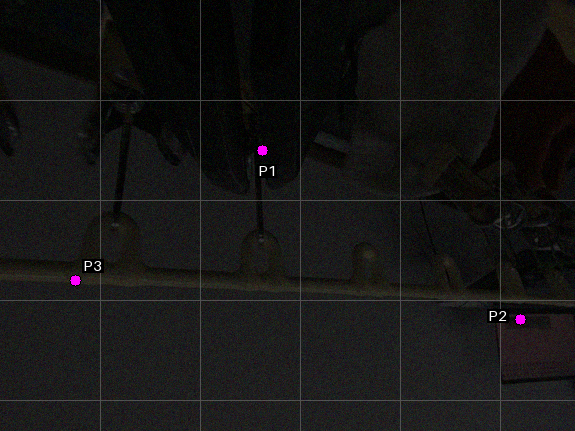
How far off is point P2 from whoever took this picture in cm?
104.9 cm
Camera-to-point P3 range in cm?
10.4 cm
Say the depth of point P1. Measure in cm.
7.6 cm
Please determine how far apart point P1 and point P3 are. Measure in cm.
7.2 cm
